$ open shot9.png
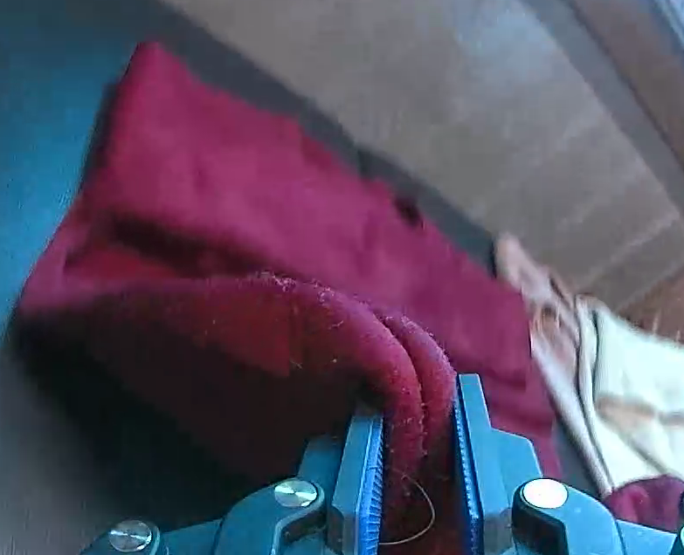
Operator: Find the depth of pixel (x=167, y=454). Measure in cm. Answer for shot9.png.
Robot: 25.7 cm
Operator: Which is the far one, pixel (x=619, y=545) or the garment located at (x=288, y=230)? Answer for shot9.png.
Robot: the garment located at (x=288, y=230)
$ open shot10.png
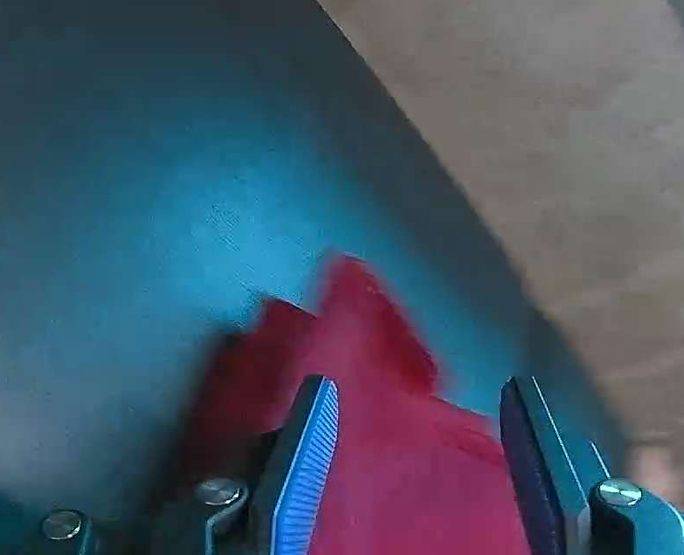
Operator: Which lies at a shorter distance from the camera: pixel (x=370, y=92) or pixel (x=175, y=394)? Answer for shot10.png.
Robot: pixel (x=175, y=394)
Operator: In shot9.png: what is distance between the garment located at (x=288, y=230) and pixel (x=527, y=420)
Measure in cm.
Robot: 27.5 cm
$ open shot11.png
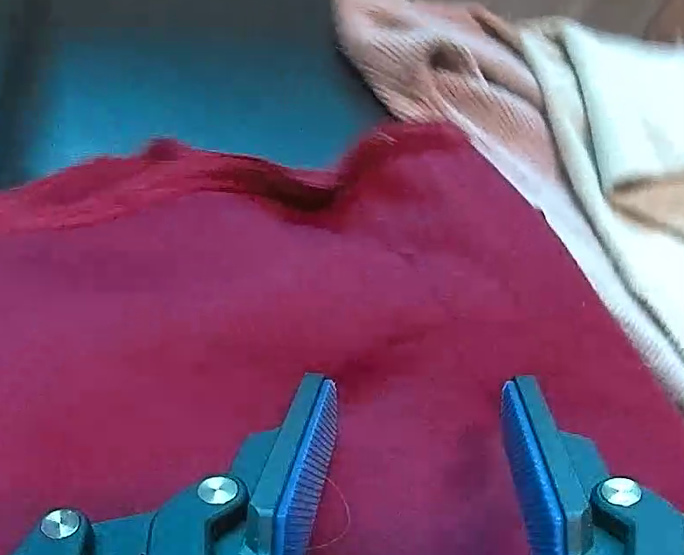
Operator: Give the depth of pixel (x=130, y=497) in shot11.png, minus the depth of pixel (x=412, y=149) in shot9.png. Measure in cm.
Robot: -71.9 cm
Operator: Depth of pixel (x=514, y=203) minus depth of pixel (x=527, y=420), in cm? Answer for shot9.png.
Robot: 49.6 cm
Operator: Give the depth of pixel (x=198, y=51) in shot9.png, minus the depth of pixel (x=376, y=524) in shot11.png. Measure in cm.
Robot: 36.3 cm
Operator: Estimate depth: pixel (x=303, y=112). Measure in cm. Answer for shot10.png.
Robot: 36.1 cm
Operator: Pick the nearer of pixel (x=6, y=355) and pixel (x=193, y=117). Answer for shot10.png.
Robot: pixel (x=6, y=355)
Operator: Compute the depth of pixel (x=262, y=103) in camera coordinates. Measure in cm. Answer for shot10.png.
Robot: 33.2 cm
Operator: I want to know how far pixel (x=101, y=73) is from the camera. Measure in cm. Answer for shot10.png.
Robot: 24.6 cm
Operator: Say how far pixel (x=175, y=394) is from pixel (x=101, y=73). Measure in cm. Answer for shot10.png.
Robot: 16.3 cm
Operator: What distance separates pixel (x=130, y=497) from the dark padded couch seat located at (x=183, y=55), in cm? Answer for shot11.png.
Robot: 25.4 cm
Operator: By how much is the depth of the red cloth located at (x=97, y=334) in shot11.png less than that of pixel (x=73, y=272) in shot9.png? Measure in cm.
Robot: 11.2 cm
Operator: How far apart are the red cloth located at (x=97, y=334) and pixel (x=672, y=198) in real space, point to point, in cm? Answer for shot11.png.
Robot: 30.5 cm
